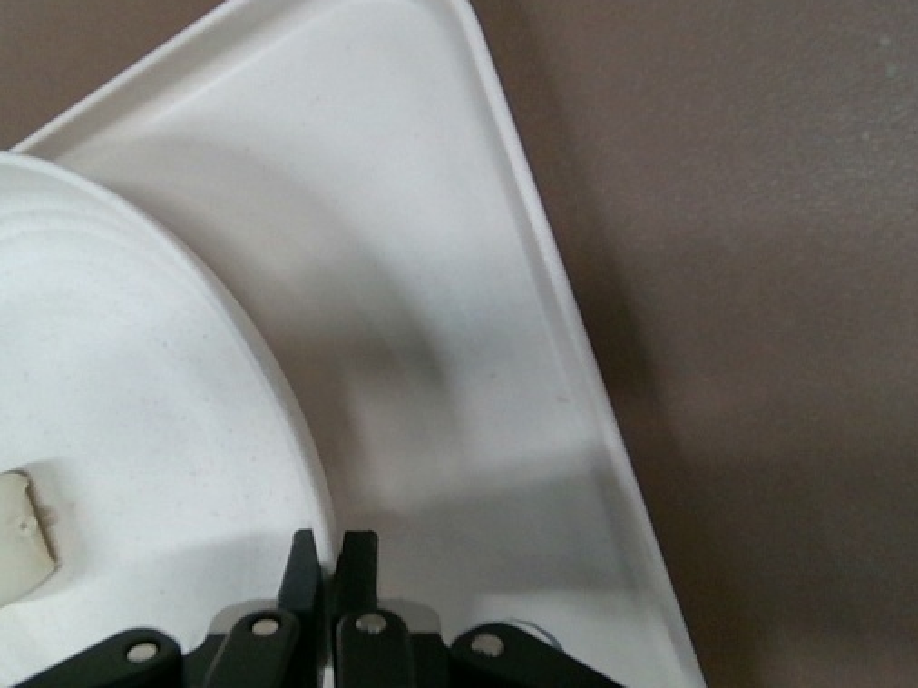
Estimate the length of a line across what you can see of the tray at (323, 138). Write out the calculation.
Real size ≈ 16.8 cm
Edges: (200, 22), (675, 601)
Size in pixels = √((675 − 200)² + (601 − 22)²) = 749 px
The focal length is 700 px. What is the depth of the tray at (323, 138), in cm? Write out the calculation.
Depth = focal length × real size ÷ size in pixels = 700 × 16.8 ÷ 749 = 15.7 cm
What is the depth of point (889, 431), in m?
0.124
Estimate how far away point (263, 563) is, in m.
0.167
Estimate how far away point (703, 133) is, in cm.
13.2
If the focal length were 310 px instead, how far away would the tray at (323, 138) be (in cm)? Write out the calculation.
Depth = focal length × real size ÷ size in pixels = 310 × 16.8 ÷ 749 = 7.0 cm
